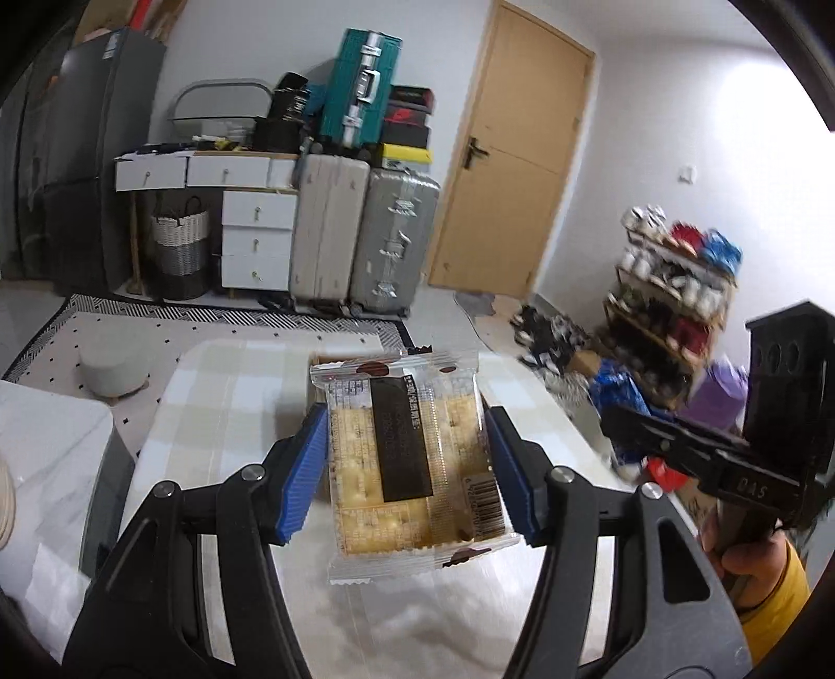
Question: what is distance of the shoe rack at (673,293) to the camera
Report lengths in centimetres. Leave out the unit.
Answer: 116.2

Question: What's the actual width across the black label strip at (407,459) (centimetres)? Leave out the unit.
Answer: 1.8

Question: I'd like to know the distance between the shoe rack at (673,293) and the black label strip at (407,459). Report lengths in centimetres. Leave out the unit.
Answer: 167.7

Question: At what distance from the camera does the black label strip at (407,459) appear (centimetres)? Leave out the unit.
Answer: 11.0

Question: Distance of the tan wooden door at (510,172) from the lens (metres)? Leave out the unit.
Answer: 2.048

